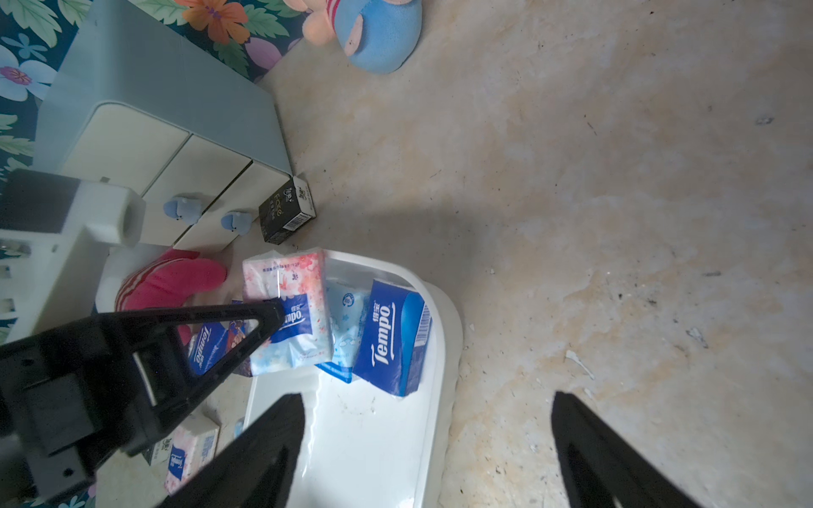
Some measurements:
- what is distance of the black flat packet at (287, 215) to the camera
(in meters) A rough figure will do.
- It's about 0.31 meters away.
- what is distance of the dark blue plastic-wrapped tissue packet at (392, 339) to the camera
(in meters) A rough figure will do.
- It's about 0.20 meters away.
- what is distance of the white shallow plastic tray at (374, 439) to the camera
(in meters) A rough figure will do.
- It's about 0.25 meters away.
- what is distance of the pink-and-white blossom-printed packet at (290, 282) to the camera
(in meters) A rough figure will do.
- It's about 0.19 meters away.
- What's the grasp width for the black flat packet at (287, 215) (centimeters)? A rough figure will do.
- 5 centimeters wide.
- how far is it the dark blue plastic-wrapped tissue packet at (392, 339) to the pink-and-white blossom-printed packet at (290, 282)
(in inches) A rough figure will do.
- 3 inches or so.
